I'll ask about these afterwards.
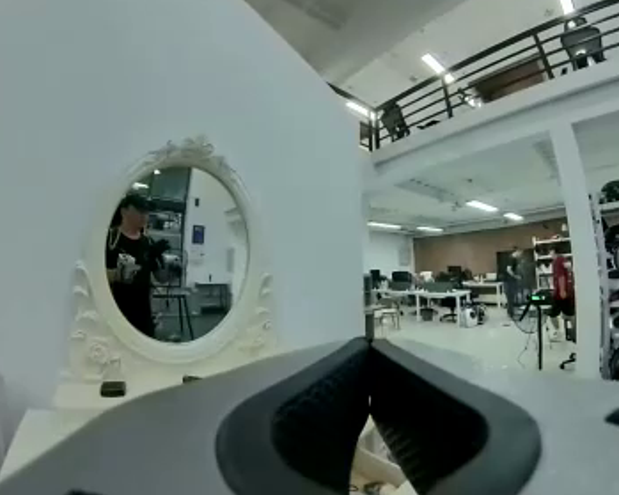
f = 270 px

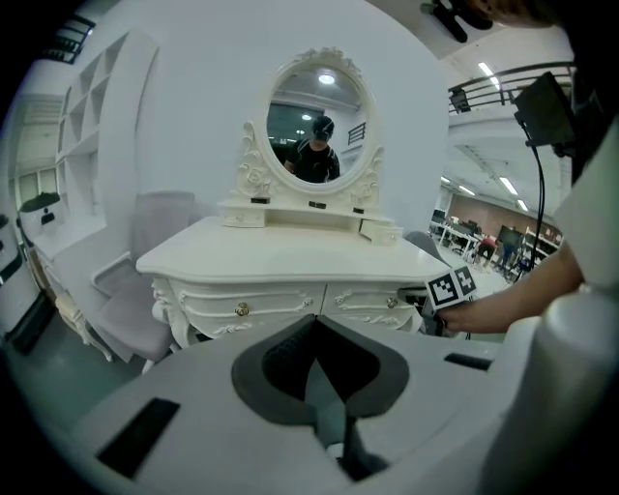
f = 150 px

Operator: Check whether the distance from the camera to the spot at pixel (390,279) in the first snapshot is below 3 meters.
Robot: no
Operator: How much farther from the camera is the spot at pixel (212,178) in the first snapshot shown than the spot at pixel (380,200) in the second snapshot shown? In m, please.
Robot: 0.22 meters
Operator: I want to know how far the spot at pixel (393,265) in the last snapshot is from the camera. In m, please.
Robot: 0.40 meters
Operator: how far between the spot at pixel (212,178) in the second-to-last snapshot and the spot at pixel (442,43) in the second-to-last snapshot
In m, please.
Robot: 5.20 meters
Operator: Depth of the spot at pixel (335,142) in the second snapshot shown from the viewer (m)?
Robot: 0.58 meters
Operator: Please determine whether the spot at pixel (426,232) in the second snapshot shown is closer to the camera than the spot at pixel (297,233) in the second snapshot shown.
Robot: no
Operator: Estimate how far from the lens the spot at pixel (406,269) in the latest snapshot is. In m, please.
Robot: 0.38 meters
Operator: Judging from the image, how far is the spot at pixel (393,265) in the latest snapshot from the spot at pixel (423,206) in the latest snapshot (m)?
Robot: 0.66 meters
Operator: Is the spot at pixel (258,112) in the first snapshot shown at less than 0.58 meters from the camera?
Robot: no
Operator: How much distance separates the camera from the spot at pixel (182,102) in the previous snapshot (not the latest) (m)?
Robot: 0.83 meters
